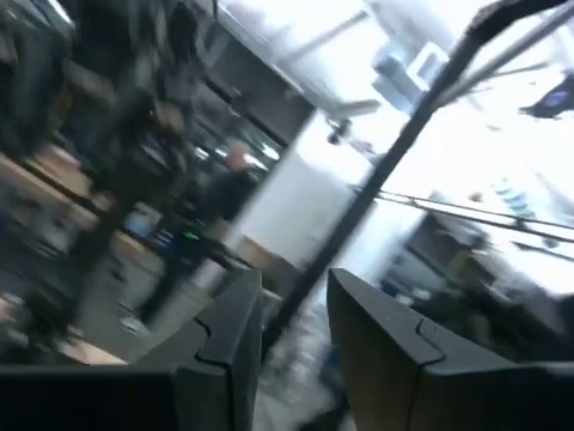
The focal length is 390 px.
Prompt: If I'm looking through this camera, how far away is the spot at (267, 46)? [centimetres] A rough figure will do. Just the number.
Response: 407

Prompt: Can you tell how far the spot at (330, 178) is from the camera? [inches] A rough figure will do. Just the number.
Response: 188

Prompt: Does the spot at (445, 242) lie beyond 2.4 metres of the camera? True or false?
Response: true

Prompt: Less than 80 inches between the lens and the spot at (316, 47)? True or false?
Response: false

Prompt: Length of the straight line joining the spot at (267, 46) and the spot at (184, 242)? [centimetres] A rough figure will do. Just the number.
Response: 274

